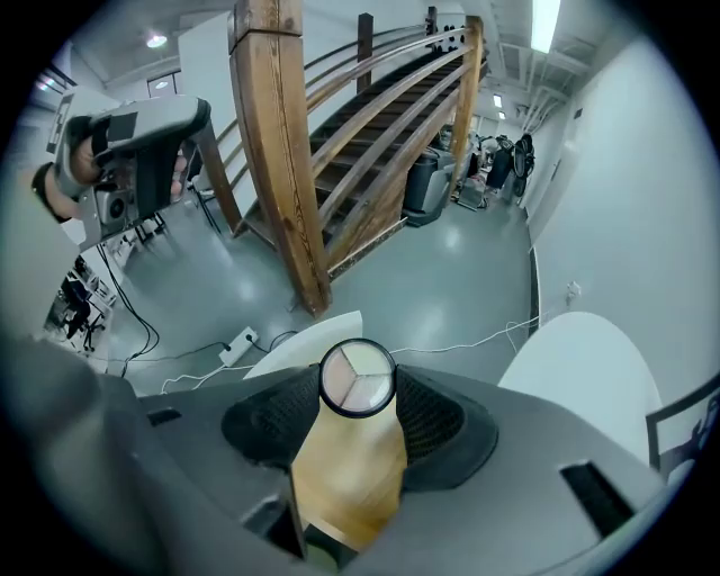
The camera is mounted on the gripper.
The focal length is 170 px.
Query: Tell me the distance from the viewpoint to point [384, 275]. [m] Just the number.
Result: 1.199
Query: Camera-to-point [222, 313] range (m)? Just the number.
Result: 0.949
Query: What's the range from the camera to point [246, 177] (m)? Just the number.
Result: 1.307
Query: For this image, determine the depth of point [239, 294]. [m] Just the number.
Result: 1.054
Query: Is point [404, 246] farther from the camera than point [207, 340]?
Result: yes
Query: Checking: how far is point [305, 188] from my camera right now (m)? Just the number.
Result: 0.495
